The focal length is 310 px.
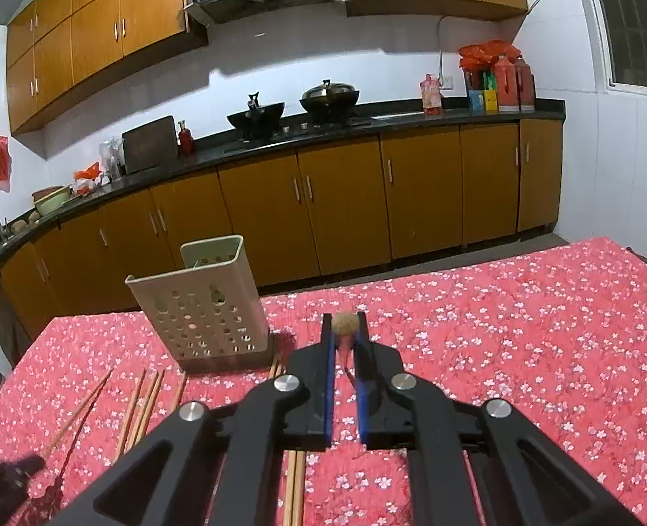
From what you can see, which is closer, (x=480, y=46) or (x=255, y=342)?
(x=255, y=342)

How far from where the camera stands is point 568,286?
1.162ft

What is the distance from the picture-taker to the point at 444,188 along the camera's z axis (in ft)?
4.742

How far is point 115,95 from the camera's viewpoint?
1.553m

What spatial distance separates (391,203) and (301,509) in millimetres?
1414

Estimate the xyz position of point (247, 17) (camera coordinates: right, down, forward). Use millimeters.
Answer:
(-508, -1512, 1427)

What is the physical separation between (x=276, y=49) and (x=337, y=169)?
0.962 meters

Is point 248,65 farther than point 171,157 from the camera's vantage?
No

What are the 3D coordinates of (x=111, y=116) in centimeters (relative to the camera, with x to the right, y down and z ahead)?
(-153.0, -100.0, 161.3)

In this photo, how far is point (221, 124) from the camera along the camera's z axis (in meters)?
1.736

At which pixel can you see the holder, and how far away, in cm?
(205,307), 30.2 cm

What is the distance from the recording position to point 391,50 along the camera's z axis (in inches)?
62.12

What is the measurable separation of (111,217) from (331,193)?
3.948 feet

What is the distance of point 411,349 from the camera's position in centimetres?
33.3

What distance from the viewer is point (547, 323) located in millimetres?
308

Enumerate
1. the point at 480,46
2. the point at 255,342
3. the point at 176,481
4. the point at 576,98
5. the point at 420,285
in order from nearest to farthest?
the point at 176,481, the point at 255,342, the point at 420,285, the point at 576,98, the point at 480,46

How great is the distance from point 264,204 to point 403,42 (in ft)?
4.513

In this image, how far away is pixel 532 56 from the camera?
50.93 inches
